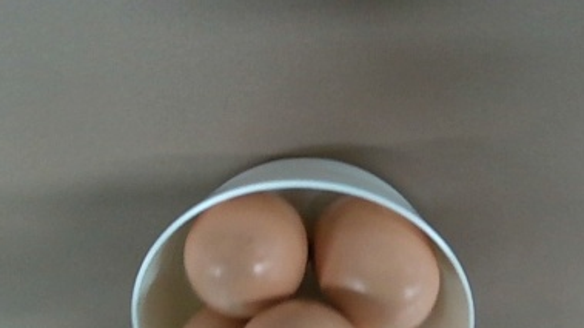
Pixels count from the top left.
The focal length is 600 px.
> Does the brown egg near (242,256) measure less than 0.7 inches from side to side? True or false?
False.
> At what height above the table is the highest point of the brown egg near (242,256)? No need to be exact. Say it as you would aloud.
Two inches.
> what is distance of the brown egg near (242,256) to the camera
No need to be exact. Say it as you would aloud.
Eight inches.
